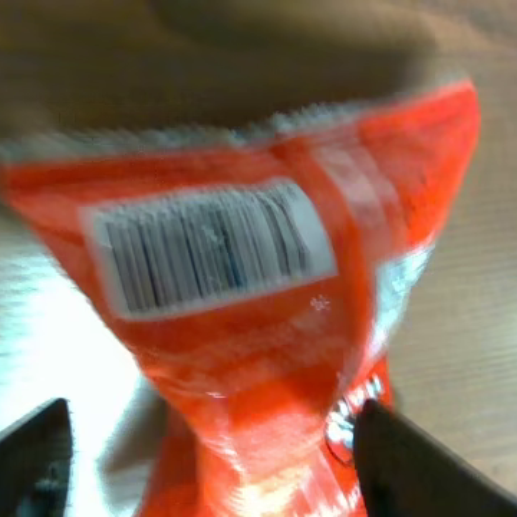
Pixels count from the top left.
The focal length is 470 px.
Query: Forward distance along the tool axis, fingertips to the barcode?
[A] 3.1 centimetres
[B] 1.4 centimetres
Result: [B] 1.4 centimetres
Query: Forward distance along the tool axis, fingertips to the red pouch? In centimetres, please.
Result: 1.7 centimetres
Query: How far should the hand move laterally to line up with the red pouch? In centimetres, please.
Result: 0.7 centimetres right
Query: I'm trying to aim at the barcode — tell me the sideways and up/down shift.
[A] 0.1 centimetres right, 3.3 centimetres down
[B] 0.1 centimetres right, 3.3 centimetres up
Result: [B] 0.1 centimetres right, 3.3 centimetres up
